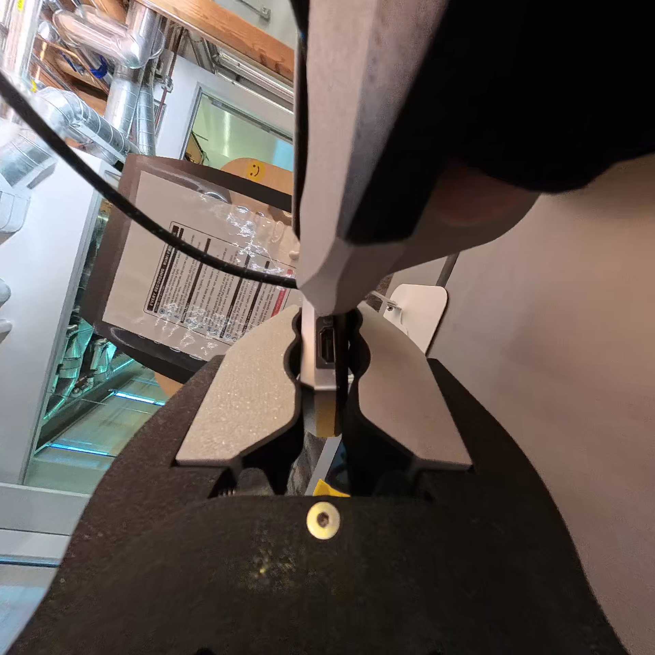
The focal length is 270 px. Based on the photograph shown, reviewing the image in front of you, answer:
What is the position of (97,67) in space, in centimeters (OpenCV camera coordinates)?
(-213.1, -241.2, 254.5)

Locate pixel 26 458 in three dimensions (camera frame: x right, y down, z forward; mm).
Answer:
(-2680, 1163, 2444)

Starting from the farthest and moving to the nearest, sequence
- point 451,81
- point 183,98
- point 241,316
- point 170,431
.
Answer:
1. point 183,98
2. point 241,316
3. point 170,431
4. point 451,81

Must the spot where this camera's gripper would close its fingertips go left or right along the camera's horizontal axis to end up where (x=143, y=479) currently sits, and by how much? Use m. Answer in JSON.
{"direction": "left", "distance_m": 0.038}

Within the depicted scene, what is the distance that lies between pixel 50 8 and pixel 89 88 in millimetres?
853

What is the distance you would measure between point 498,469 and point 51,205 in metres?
3.188

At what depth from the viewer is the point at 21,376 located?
7.603 feet

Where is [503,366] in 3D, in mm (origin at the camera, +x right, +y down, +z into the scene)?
(171, 38, 267)

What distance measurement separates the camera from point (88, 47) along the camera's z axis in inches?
87.76

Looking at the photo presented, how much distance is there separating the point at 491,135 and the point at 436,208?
1.8cm

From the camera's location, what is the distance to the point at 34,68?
2259 millimetres

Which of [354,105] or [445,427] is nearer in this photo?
[354,105]

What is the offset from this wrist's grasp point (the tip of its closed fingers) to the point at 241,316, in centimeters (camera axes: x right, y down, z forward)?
(-11.3, -0.6, 22.0)

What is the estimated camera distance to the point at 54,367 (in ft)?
7.922

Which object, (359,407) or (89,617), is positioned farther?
(359,407)

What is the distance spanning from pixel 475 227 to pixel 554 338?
23.1 cm

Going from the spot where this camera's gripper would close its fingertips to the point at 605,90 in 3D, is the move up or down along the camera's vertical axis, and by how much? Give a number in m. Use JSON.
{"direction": "up", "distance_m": 0.019}

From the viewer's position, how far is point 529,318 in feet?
0.850

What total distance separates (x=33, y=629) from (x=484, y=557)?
2.73 inches

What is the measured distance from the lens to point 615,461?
174 mm

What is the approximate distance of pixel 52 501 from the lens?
2424 millimetres

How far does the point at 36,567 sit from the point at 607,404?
3.866m

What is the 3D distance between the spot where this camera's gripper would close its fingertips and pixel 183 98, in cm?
447.3

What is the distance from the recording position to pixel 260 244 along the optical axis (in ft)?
1.161

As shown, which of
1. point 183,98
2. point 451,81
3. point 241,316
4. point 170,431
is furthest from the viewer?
point 183,98

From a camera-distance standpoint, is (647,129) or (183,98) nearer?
(647,129)

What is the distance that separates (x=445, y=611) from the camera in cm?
4.0
